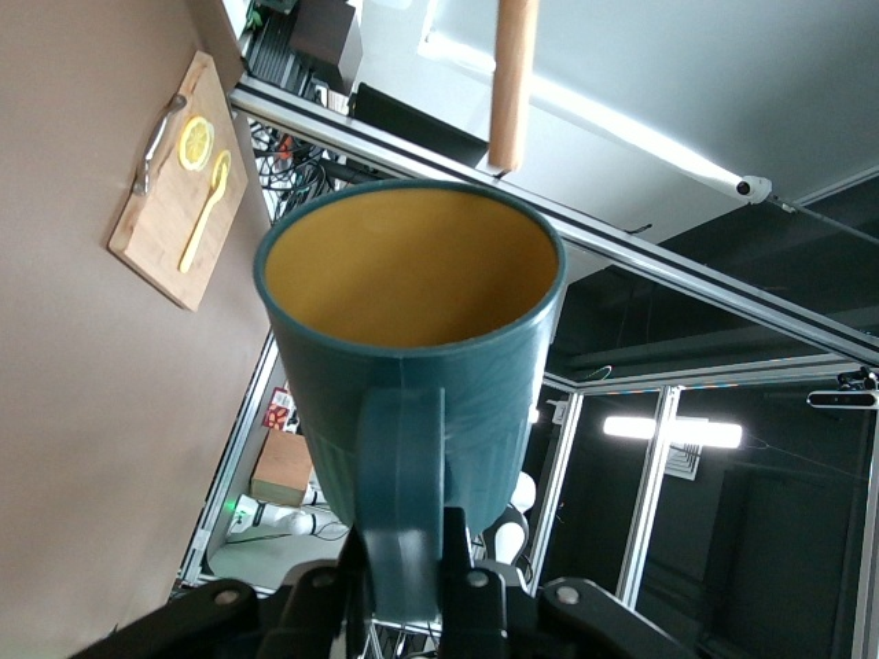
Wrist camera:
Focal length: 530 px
The width of the cup at pixel x=409, y=294 is 69 millimeters.
The maximum extent of the cup at pixel x=409, y=294 is roughly 110 millimeters.
The cutting board at pixel x=157, y=223 appears at a camera distance of 582 millimeters.
